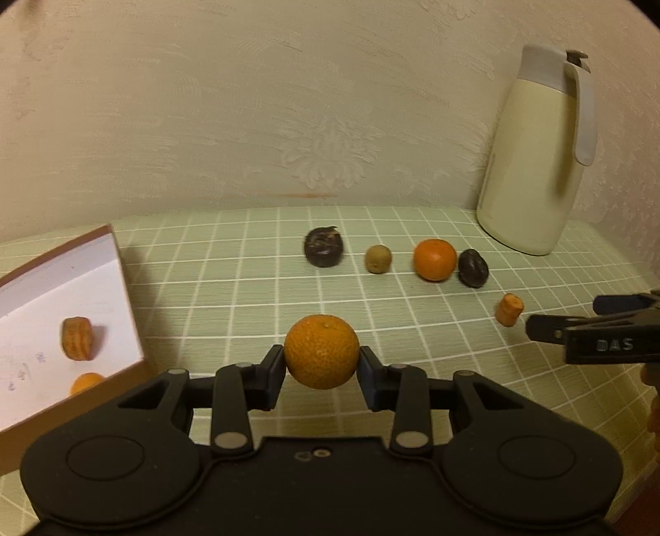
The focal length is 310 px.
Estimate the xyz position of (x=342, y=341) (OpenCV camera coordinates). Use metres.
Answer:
(0.009, 0.028, 0.137)

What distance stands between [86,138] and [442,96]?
0.490m

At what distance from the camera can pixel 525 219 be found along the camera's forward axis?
31.1 centimetres

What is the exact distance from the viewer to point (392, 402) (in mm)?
103

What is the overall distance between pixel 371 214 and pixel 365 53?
209 millimetres

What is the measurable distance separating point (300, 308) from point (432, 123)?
306 mm

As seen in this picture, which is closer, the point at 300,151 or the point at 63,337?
the point at 63,337

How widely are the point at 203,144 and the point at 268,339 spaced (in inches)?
10.62

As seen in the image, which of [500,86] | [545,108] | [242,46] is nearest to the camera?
[545,108]

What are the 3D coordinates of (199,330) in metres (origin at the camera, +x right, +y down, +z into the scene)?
(-0.098, 0.040, 0.228)

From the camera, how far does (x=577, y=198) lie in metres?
0.440

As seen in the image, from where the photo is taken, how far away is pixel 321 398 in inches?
7.45

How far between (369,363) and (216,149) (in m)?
0.340

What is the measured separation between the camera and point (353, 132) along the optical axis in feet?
1.176

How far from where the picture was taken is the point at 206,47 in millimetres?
263

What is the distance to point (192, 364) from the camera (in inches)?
7.99

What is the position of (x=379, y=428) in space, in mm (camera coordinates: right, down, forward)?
(35, 93, 173)

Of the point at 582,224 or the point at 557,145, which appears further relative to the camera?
the point at 582,224

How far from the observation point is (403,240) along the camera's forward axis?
0.340 m

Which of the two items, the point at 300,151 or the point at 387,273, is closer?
the point at 387,273

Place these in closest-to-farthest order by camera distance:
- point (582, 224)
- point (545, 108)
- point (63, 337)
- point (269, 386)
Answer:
point (269, 386) → point (63, 337) → point (545, 108) → point (582, 224)

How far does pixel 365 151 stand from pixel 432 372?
11.51 inches

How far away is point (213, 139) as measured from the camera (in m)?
0.340
